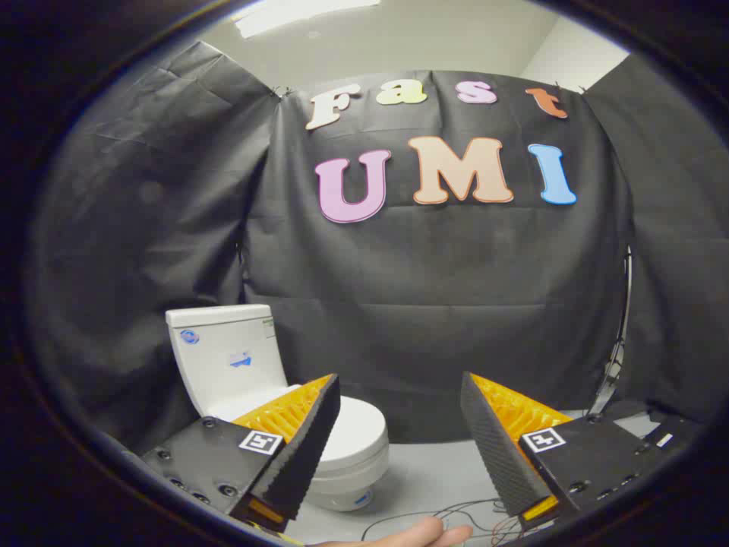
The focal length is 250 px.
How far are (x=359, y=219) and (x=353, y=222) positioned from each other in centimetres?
2.4

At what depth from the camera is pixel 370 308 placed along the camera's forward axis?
811 millimetres

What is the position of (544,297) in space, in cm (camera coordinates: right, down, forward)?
(55.6, 8.2, 62.8)

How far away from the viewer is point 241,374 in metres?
0.590

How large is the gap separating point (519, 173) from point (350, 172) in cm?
60.8

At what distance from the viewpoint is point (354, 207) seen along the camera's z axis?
2.775 feet

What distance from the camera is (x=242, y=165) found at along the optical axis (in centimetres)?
88.9

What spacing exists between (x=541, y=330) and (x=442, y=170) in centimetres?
69.1

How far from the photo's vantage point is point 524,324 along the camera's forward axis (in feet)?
2.117

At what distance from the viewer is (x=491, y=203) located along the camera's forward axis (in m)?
0.694

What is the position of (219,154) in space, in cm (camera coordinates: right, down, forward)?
(-62.5, -55.8, 78.4)

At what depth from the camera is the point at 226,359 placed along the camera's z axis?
56.8 centimetres

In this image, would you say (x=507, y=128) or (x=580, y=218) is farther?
(x=507, y=128)

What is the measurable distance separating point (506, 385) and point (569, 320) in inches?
13.12

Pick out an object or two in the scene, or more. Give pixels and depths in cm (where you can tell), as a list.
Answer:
- black cloth wall (446, 304): 72.9 cm
- thin curved rod (620, 334)
- white toilet (351, 431)

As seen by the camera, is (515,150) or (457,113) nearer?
(515,150)

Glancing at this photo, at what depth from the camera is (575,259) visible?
0.595 meters
